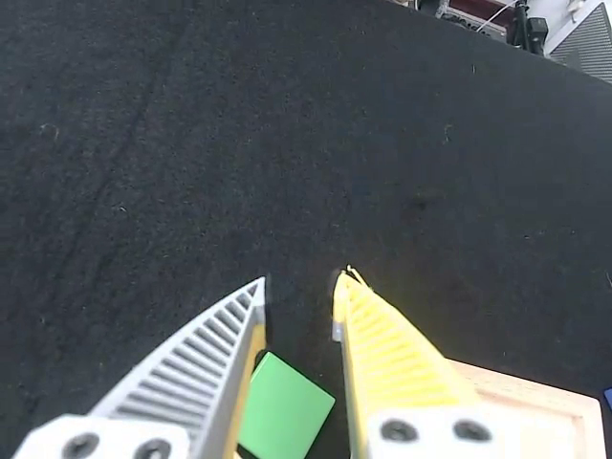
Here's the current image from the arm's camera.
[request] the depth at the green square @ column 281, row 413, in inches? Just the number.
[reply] 6.9
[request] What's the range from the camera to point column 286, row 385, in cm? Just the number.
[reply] 17.9
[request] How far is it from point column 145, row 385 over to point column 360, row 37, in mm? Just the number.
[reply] 271
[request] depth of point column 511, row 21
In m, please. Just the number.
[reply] 1.275
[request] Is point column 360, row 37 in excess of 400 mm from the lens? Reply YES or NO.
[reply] NO.
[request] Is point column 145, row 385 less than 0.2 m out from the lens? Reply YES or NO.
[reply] YES.
